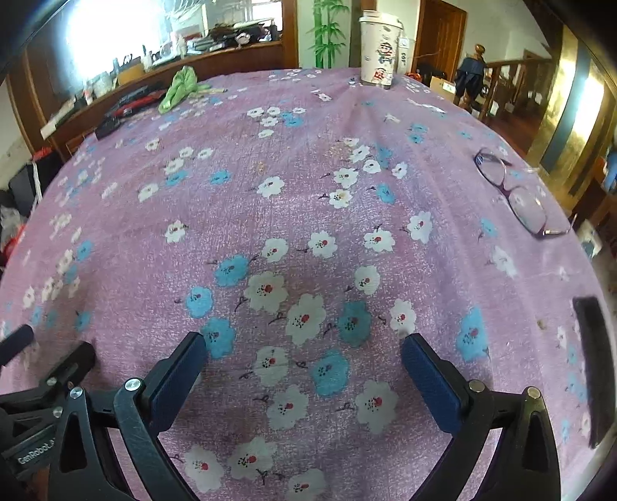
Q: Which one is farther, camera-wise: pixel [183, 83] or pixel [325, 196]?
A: Pixel [183, 83].
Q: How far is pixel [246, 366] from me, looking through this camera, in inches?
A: 4.3 inches.
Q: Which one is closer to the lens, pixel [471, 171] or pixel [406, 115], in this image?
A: Pixel [471, 171].
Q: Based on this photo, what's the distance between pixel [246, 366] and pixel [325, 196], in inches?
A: 5.1 inches.
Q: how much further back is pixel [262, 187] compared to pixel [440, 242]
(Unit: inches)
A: 1.4 inches.
